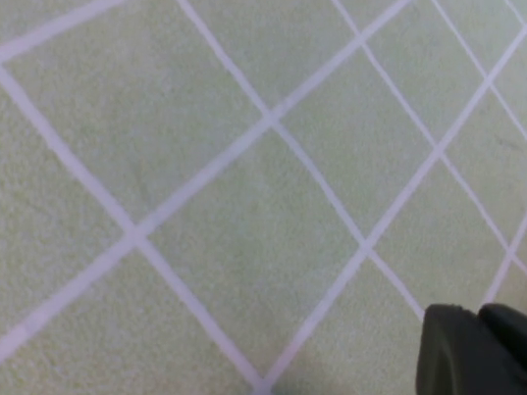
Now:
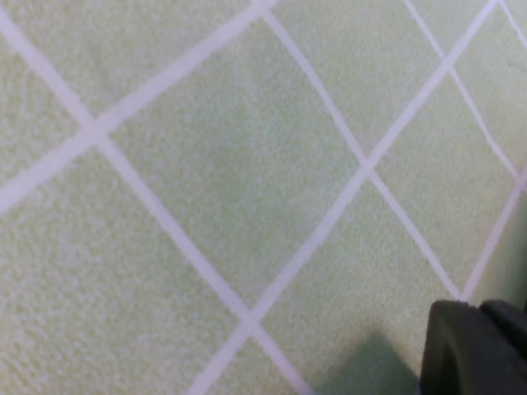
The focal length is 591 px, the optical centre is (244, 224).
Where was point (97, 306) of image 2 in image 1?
[137, 380]
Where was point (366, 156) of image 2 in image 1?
[365, 237]
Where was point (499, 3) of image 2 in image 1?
[489, 88]
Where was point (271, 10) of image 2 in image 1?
[280, 120]
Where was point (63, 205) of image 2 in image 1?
[110, 298]
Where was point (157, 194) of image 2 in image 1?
[185, 283]
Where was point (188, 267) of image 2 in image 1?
[211, 343]
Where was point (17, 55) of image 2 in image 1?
[75, 179]
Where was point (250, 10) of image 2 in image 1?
[262, 122]
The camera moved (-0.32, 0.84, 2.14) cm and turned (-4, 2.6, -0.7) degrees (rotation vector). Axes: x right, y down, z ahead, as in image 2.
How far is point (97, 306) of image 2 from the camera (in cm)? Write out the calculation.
Match in image 1: (137, 380)
Lens distortion: small
Corrected for the turn = (137, 380) rotated by (4, -2.6, 0.7) degrees = (109, 336)
Parallax in y = 336 - 306 = 30 px
Pixels from centre = 336 - 224 = 112 px
Depth = (focal length · move down - pixels from centre · move ahead) / parallax = (591 · 0.84 - 112 · 2.14) / 30 = (496.44 - 239.68) / 30 = 256.76 / 30 = 8.6 cm
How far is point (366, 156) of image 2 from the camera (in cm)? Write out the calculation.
Match in image 1: (365, 237)
Lens distortion: small
Corrected for the turn = (365, 237) rotated by (4, -2.6, 0.7) degrees = (337, 197)
Parallax in y = 197 - 156 = 41 px
Pixels from centre = 197 - 224 = -27 px
Depth = (focal length · move down - pixels from centre · move ahead) / parallax = (591 · 0.84 - (-27) · 2.14) / 41 = (496.44 - (-57.78)) / 41 = 554.22 / 41 = 13.5 cm
